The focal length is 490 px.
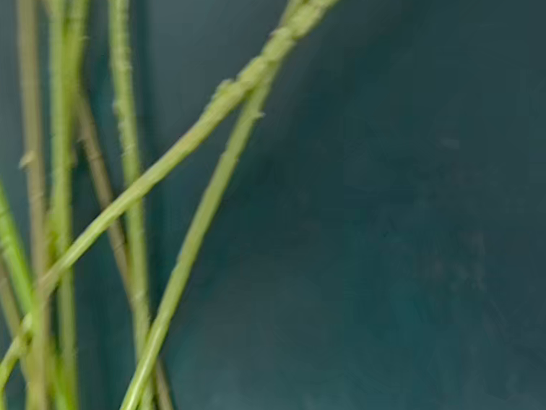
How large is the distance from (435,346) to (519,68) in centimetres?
7.7

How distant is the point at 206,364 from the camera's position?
16.4 centimetres

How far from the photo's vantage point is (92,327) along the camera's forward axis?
170 millimetres

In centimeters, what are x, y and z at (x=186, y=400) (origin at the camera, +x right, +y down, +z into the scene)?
(-2.9, 6.3, 16.2)

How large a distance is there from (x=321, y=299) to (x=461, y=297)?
0.04 metres

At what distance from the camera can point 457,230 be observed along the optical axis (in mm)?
160

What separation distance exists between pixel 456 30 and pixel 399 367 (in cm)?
9.4

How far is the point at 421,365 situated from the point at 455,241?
0.114ft

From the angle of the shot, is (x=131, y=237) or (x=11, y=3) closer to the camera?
(x=131, y=237)

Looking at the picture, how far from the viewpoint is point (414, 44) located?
17.0cm

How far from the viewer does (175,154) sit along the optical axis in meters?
0.16

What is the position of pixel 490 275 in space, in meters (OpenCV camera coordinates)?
(0.057, 0.020, 0.157)

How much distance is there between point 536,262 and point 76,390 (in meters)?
0.15

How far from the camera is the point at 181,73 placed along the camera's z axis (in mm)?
181

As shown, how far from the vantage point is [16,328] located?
17.3 centimetres

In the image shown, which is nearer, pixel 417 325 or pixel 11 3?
pixel 417 325

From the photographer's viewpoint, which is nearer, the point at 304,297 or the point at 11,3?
the point at 304,297

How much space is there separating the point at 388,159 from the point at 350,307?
44mm

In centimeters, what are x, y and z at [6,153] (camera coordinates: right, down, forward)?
(-11.1, -2.1, 18.8)

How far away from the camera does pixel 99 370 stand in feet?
0.55

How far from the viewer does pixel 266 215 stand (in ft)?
0.55
